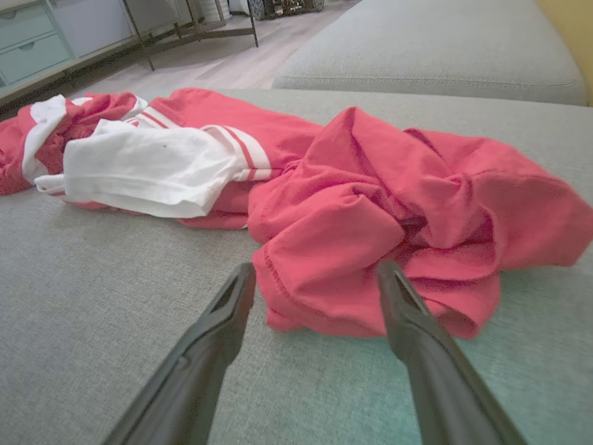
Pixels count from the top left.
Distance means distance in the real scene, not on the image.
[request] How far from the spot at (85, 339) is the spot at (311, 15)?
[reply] approx 329.8 centimetres
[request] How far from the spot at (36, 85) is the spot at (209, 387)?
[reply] approx 264.8 centimetres
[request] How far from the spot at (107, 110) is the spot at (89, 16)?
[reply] approx 228.6 centimetres
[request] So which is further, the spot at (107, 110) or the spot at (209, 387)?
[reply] The spot at (107, 110), I'd say.
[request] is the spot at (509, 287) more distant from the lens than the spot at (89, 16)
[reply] Nope
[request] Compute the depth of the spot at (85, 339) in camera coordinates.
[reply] It's about 18.3 centimetres away.
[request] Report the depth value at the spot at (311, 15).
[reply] Roughly 285.0 centimetres.
